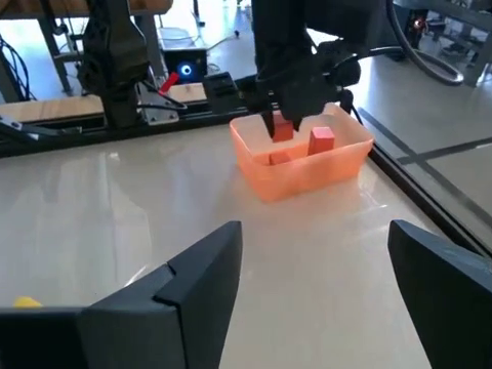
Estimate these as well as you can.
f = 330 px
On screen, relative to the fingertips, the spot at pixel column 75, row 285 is lower.
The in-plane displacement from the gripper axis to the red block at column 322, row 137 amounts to 3.2 cm to the right and 5.4 cm down.
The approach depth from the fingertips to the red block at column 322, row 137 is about 37.1 cm.
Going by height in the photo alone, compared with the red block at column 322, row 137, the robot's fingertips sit lower.
